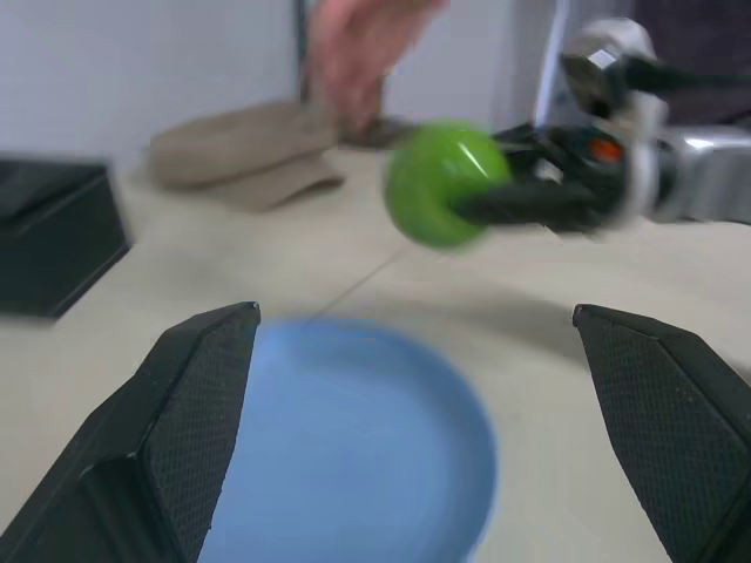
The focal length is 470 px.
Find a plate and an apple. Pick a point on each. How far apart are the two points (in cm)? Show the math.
Plate: at (351, 456), depth ≈ 25.1 cm
Apple: at (439, 182), depth ≈ 23.8 cm
Gap in the image plane ≈ 15.3 cm
Depth gap = 25.1 - 23.8 = 1.3 cm
Distance = √(gap in the image plane² + depth gap²) = √(15.3² + 1.3²) = 15.4 cm
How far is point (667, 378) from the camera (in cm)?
7.2
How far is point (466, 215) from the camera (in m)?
0.238
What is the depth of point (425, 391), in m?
0.286
